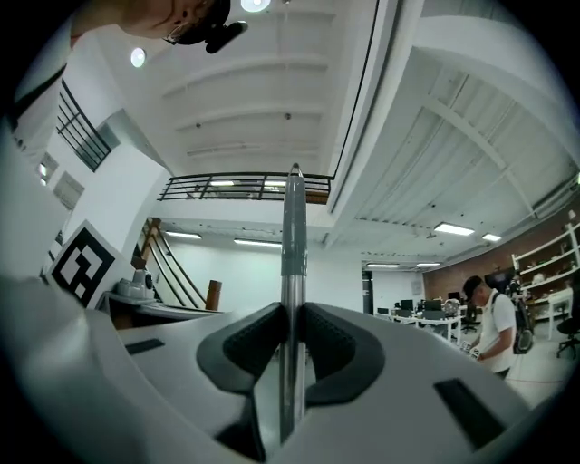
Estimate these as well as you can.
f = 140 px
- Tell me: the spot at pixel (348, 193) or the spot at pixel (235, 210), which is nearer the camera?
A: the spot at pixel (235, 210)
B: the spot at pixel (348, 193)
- B
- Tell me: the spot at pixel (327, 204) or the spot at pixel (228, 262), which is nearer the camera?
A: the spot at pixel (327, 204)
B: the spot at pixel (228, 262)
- A
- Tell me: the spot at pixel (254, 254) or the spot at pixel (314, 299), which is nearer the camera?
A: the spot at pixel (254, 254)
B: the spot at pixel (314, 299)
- B
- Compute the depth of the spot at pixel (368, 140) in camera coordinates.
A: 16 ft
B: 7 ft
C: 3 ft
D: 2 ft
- C
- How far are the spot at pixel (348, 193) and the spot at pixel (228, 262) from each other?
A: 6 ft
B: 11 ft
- B
